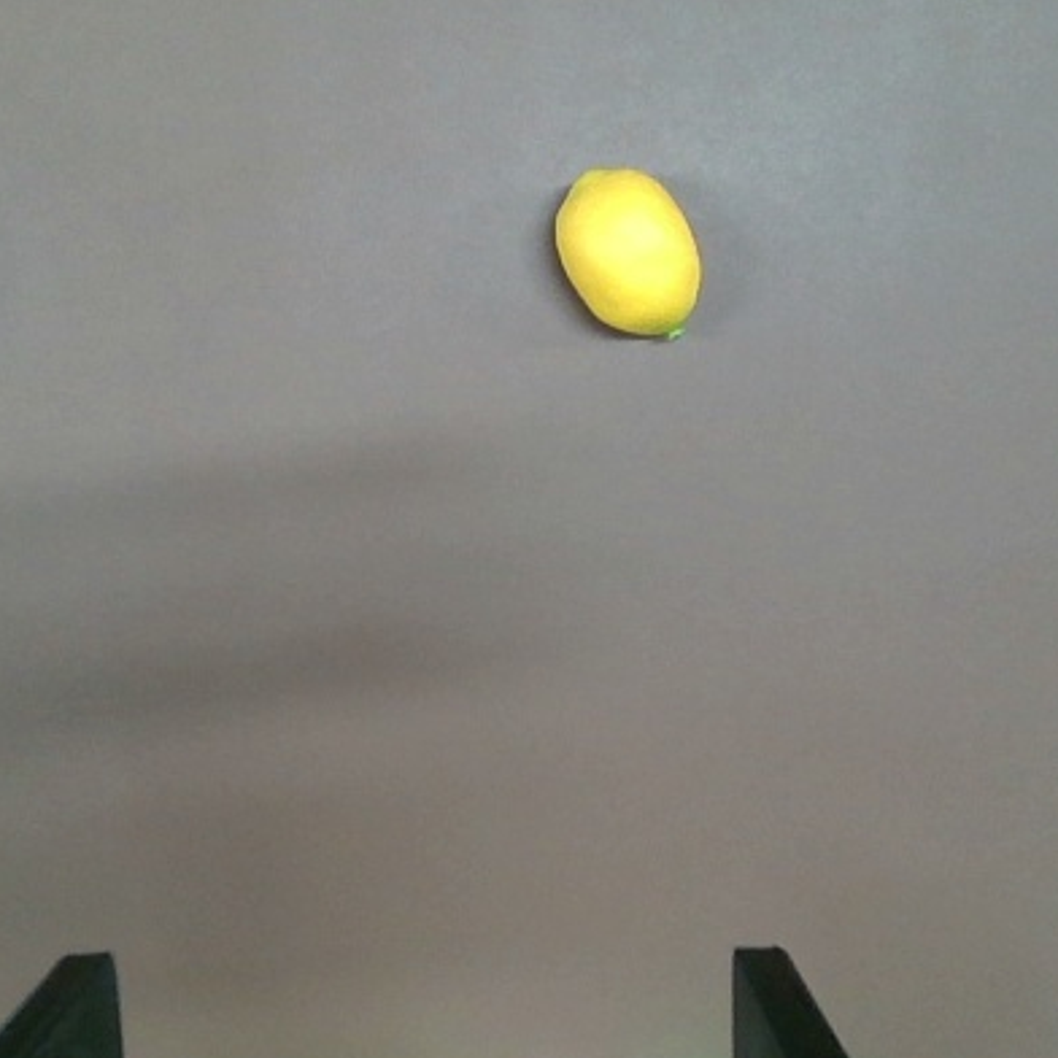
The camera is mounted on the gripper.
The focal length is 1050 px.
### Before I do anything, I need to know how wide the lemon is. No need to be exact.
Approximately 7 centimetres.

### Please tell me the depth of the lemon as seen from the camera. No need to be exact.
Approximately 50 centimetres.

